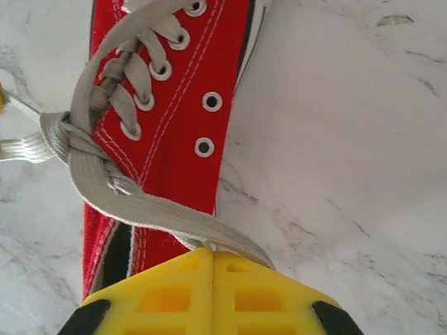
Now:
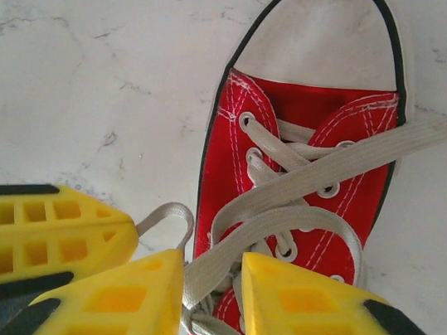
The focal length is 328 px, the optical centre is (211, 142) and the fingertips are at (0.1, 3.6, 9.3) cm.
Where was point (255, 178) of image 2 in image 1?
[130, 9]
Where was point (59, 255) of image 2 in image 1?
out of view
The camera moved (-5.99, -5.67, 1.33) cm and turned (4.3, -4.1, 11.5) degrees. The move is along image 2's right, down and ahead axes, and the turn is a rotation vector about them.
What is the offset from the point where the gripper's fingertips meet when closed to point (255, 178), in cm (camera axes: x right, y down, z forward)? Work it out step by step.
In image 1: (130, 9)
Lens distortion: small
Without the rotation = (130, 9) rotated by (-4.3, 4.1, -11.5) degrees = (135, 54)
Disparity in y = 54 - 178 = -124 px
Pixels from centre = 54 - 142 = -88 px
Depth = (focal length * move down - pixels from centre * move ahead) / disparity = (328 * (-5.67) - (-88) * 1.33) / (-124) = (-1859.76 - (-117.04)) / (-124) = -1742.72 / (-124) = 14.1 cm
Right of the camera = (x - centre x) * depth / focal length = (255 - 211) * 14.1 / 328 = 1.9 cm
Down from the camera = (y - centre y) * depth / focal length = (178 - 142) * 14.1 / 328 = 1.5 cm
From the fingertips = (right, down, depth) - fingertips = (1.9, 1.5, 14.1) - (0.1, 3.6, 9.3) = (1.8, -2.1, 4.8) cm
Is that point where the fingertips would close? no
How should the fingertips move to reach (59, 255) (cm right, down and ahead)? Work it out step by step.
In image 1: out of view, so can't triangulate
Estimated depth: about 11.9 cm
Right of the camera = (x - centre x) * depth / focal length = (59 - 211) * 11.9 / 328 = -5.5 cm
Down from the camera = (y - centre y) * depth / focal length = (255 - 142) * 11.9 / 328 = 4.1 cm
From the fingertips = (right, down, depth) - fingertips = (-5.5, 4.1, 11.9) - (0.1, 3.6, 9.3) = (-5.6, 0.5, 2.6) cm
Is that point where the fingertips would close? no
